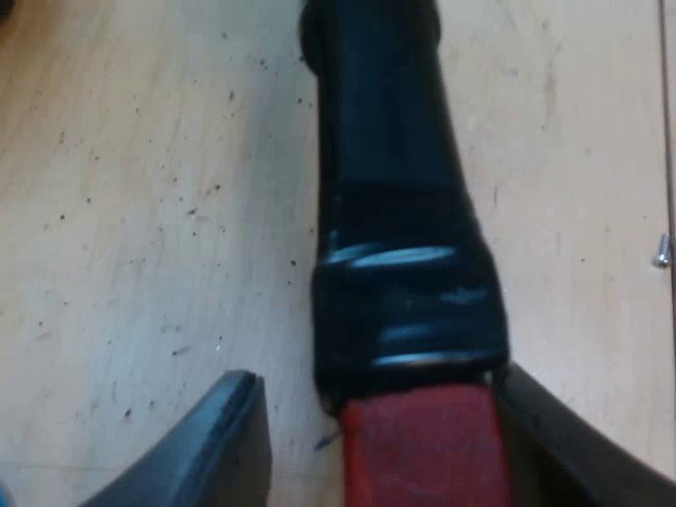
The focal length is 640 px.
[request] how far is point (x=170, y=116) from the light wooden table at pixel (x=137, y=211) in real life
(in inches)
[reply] 1.7 in
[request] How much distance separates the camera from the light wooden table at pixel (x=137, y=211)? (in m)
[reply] 0.249 m
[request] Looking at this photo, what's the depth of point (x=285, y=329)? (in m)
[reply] 0.233 m
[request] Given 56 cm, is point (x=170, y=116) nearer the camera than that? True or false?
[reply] True
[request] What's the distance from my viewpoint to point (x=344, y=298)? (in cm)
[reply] 10.3 cm
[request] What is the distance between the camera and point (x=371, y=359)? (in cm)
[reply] 9.9 cm
